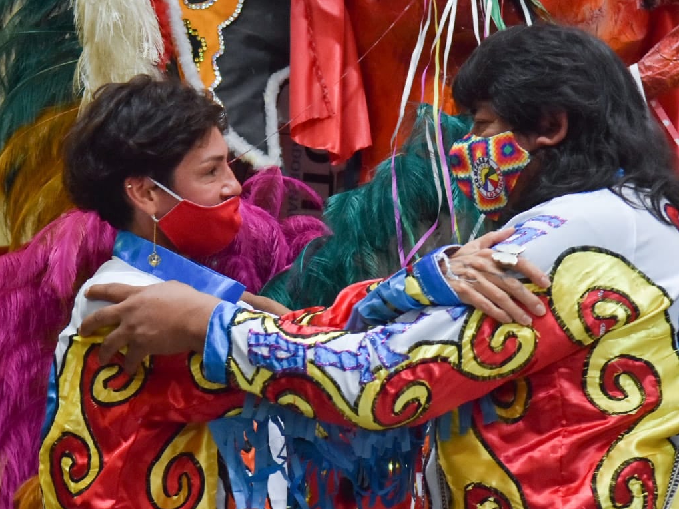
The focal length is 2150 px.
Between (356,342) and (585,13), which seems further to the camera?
(585,13)

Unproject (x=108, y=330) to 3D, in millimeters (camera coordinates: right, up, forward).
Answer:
(-339, -111, 3147)

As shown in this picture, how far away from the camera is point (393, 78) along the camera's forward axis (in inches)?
182

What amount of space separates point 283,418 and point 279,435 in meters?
0.46

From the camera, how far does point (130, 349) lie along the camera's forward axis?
307 cm

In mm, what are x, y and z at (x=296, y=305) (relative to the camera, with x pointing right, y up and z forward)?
(-84, -100, 4226)

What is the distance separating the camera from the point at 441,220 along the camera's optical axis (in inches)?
168

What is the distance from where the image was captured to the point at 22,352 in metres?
4.08

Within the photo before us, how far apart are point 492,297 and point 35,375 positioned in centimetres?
162

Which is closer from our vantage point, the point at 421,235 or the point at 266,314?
the point at 266,314

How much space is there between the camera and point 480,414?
2.88m

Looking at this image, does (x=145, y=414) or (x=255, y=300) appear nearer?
(x=145, y=414)

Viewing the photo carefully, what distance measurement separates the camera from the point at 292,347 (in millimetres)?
2859

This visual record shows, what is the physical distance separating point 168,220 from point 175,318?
40cm

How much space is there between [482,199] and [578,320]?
428 mm

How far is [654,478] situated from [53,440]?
949 mm

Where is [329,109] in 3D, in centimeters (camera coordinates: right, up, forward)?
(-2, 30, 448)

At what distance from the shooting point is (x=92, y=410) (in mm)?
3157

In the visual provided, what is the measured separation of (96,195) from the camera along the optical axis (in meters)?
3.42

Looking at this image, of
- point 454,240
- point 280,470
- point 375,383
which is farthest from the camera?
point 454,240

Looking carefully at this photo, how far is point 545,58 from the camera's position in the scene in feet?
9.49

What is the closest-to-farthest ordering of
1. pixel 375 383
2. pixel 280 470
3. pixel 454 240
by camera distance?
pixel 375 383, pixel 280 470, pixel 454 240

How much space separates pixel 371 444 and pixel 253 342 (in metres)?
0.28
